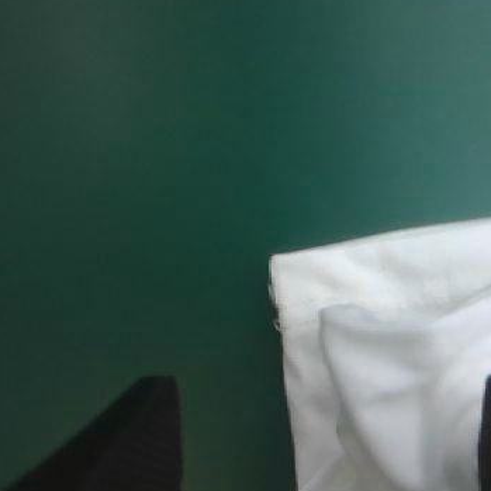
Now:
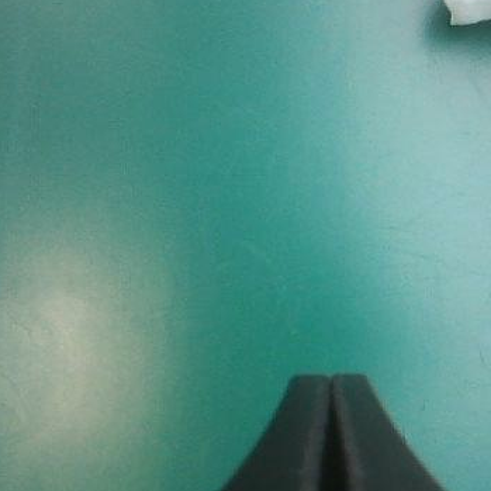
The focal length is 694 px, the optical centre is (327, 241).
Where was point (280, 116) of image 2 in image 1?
out of view
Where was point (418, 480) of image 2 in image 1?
on the gripper
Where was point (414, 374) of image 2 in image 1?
out of view
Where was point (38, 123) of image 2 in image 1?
out of view
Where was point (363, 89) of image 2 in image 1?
out of view
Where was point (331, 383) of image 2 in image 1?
on the gripper
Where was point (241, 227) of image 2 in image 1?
out of view
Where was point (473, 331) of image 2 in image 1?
out of view
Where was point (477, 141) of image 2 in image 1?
out of view
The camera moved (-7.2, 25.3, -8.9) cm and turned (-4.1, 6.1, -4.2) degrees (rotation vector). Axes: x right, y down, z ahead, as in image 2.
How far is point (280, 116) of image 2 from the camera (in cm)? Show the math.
Same point in image 1: out of view, so can't triangulate
Estimated depth ≈ 29.2 cm
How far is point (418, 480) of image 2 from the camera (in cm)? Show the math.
Same point in image 1: it moves with the camera, so can't triangulate
Estimated depth ≈ 8.4 cm
